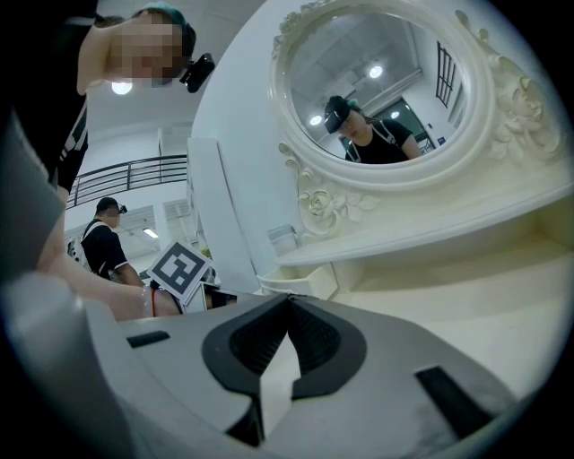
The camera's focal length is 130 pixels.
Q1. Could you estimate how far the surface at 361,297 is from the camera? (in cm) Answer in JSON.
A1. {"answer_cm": 20.1}

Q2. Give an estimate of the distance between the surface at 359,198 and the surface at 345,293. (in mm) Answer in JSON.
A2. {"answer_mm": 200}

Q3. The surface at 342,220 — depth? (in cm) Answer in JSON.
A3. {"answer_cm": 31.7}

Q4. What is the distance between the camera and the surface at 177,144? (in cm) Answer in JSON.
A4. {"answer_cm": 316.4}

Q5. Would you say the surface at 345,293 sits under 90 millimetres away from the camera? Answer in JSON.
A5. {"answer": false}

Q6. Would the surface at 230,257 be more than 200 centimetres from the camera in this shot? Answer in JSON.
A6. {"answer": false}

